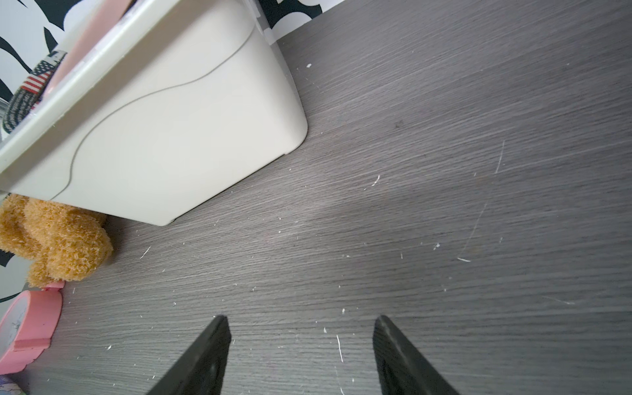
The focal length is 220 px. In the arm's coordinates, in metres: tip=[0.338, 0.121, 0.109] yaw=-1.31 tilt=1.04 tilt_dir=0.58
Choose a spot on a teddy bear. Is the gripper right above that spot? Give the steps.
Teddy bear: pixel (53, 233)
Where the gripper would land: (367, 327)
Error right in the image ~ -0.431 m
Error up in the image ~ 0.111 m
Image right, in the arm's axes = (cos(yaw), sin(yaw)) = (cos(-1.31), sin(-1.31)) = (0.258, -0.966)
Image up, in the arm's axes = (-sin(yaw), cos(yaw)) = (0.966, 0.258)
Move = error right * image right + error up * image up = -0.431 * (0.258, -0.966) + 0.111 * (0.966, 0.258) = (-0.004, 0.445) m
Target = tip + move = (0.338, 0.121) + (-0.004, 0.445) = (0.334, 0.566) m
Distance to move = sqrt((-0.004)**2 + 0.445**2) = 0.445 m
Lined up (within 0.02 m)? 0.445 >= 0.02, so no
